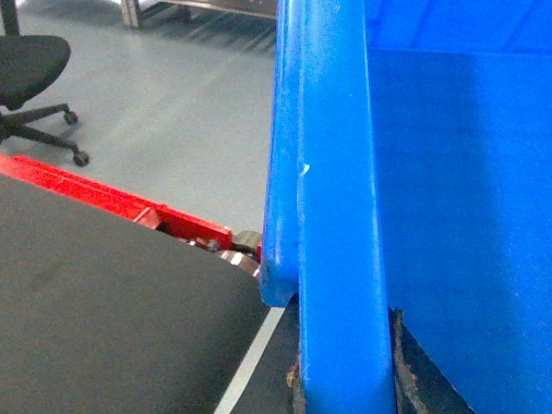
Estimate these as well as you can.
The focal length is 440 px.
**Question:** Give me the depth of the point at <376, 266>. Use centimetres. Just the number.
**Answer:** 8.0

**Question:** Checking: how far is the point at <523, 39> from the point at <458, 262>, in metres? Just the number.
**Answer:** 0.162

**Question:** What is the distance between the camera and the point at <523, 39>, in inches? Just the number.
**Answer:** 11.4

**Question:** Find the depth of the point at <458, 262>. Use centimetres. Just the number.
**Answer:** 24.7

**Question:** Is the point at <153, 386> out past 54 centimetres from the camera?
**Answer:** No

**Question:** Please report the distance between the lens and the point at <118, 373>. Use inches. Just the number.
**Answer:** 14.3

